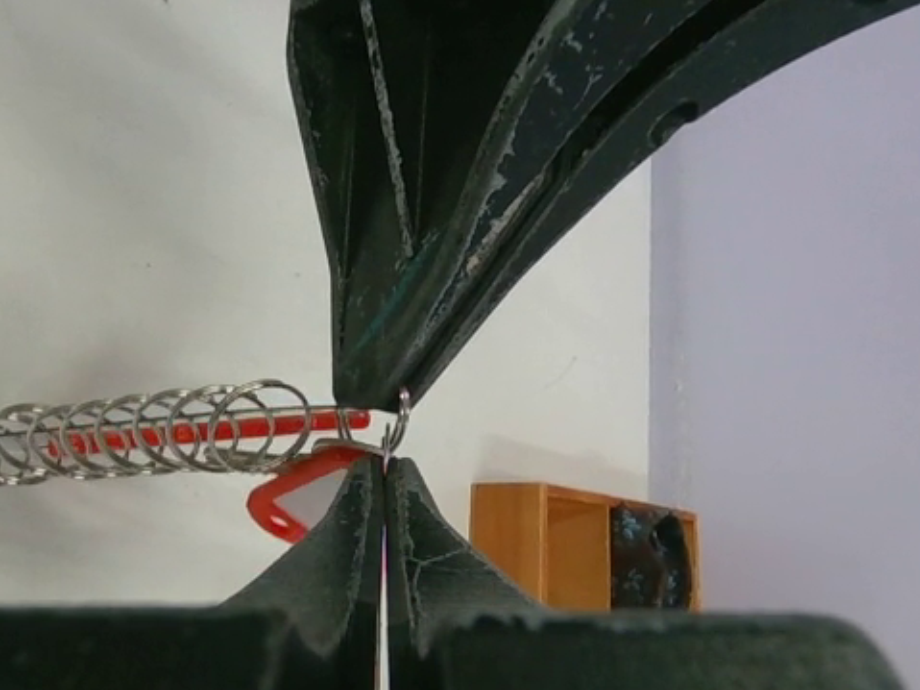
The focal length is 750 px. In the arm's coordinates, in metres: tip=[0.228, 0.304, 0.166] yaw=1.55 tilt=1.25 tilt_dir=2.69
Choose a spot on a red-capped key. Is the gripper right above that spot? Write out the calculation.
Red-capped key: pixel (289, 498)
Going straight down, the gripper lands at: (285, 475)
Offset right in the picture ≈ 0.004 m
Offset up in the picture ≈ -0.005 m
Picture right, in the arm's axes = (cos(yaw), sin(yaw)) = (cos(1.55), sin(1.55)) = (0.021, 1.000)
Picture up, in the arm's axes = (-sin(yaw), cos(yaw)) = (-1.000, 0.021)
Move = offset right × picture right + offset up × picture up = 0.004 × (0.021, 1.000) + (-0.005) × (-1.000, 0.021) = (0.005, 0.004) m
Target = tip + move = (0.228, 0.304) + (0.005, 0.004) = (0.233, 0.308) m
Length of the move = √(0.005² + 0.004²) = 0.006 m
Lined up (within 0.02 m)? 0.006 < 0.02, so yes
